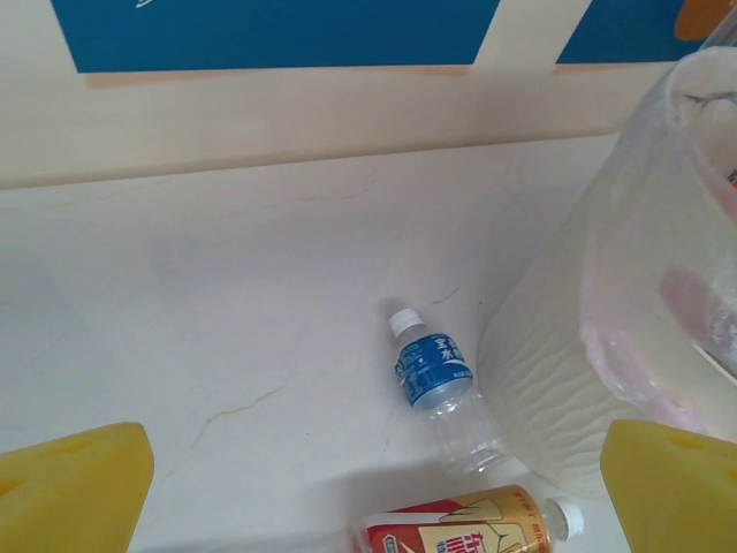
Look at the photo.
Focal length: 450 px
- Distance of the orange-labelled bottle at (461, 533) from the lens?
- 0.322 metres.
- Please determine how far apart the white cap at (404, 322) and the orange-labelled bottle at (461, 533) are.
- 0.185 metres.
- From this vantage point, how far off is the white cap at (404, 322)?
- 0.439 metres.
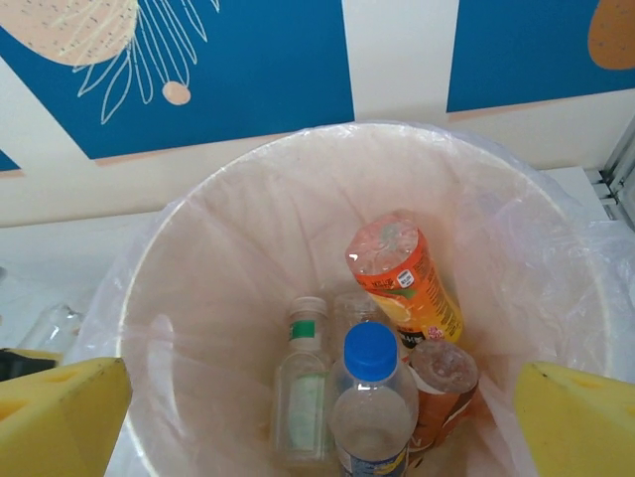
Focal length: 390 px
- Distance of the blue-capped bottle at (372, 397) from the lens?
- 0.230 metres.
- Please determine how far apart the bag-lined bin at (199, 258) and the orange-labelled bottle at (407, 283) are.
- 0.162 metres.
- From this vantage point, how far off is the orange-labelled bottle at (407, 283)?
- 0.292 metres.
